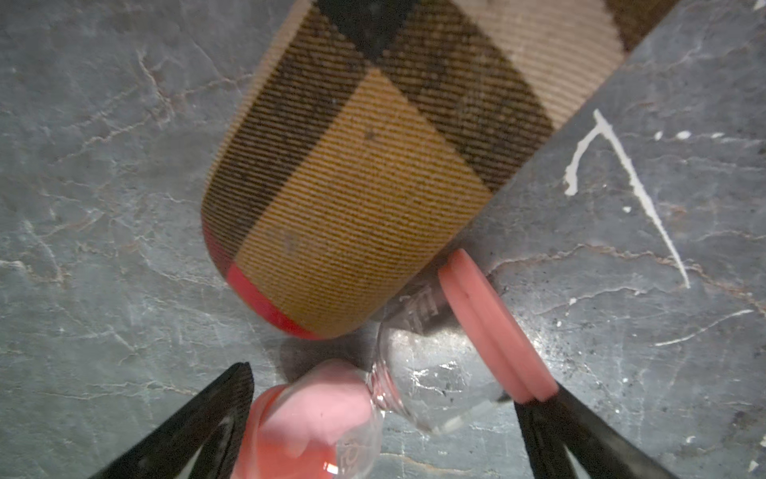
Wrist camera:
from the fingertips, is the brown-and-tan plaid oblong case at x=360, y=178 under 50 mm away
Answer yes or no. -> no
